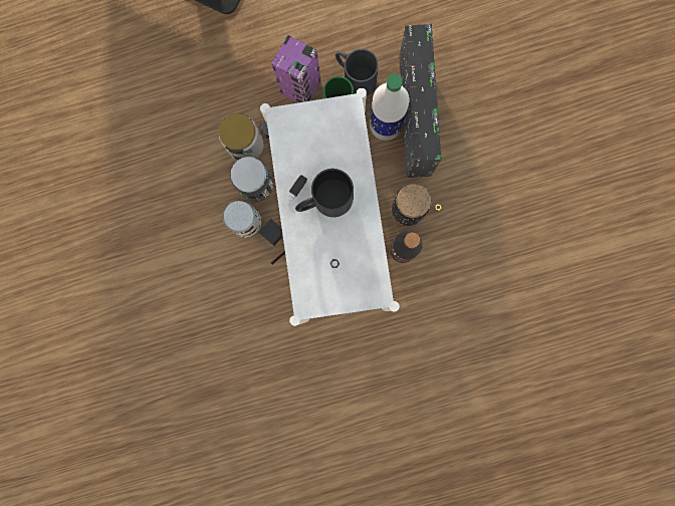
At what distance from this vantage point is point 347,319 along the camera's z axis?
1.54 m

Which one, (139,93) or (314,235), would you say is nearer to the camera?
(314,235)

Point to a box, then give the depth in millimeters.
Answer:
(420,101), 1404 millimeters

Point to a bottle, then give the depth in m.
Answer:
(406, 246), 1.349 m

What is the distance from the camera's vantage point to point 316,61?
56.86 inches

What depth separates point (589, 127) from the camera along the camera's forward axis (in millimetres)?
1572

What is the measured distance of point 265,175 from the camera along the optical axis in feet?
4.76

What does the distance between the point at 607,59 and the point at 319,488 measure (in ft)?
3.92

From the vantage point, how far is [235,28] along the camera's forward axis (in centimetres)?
160.8

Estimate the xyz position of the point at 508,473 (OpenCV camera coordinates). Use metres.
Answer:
(0.382, 0.493, 1.511)

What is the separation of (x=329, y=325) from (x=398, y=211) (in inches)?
12.31

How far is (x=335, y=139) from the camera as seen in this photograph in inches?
50.03

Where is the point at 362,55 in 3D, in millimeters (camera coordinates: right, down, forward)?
(55, -449, 1518)

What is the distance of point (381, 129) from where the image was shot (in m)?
1.49

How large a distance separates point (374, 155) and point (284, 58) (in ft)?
1.06

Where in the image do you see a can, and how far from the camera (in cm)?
[241, 218], 145.8 cm

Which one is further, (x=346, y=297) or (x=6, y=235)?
(x=6, y=235)

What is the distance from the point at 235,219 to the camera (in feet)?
4.78

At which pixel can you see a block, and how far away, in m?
[271,232], 1.522 m

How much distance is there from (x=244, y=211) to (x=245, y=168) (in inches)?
3.72
